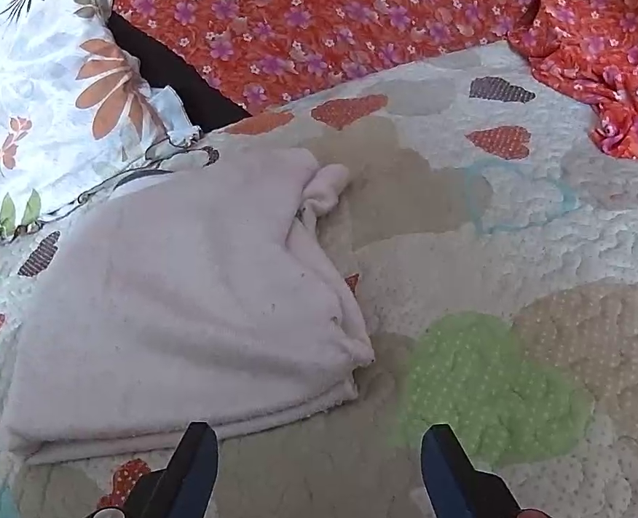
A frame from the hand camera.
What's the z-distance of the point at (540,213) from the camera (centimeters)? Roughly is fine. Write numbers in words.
twenty-seven centimetres
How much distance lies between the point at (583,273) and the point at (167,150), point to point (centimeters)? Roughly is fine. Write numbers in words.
forty-seven centimetres
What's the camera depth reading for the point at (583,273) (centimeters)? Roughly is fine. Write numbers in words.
twenty-two centimetres
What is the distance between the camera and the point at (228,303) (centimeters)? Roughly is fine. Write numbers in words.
twenty-two centimetres
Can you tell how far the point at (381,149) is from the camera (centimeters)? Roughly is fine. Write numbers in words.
thirty-nine centimetres
